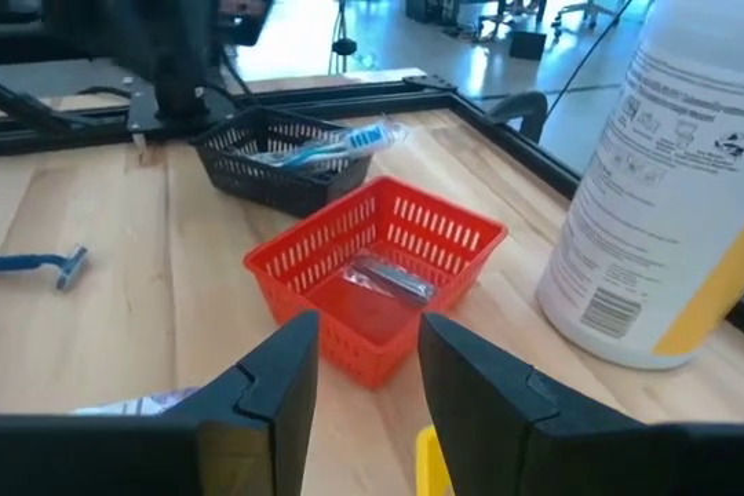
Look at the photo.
Determine whether the gripper lies to the right or left of the tall white can at (667, 245) in image coordinates.
A) left B) right
Answer: A)
To put the tall white can at (667, 245) where the yellow bin at (431, 474) is, should it go right or left in the photo?
A) left B) right
Answer: A)
In the image, should the yellow bin at (431, 474) move up or down to reach the tall white can at (667, 245)?
A) down B) up
Answer: B)
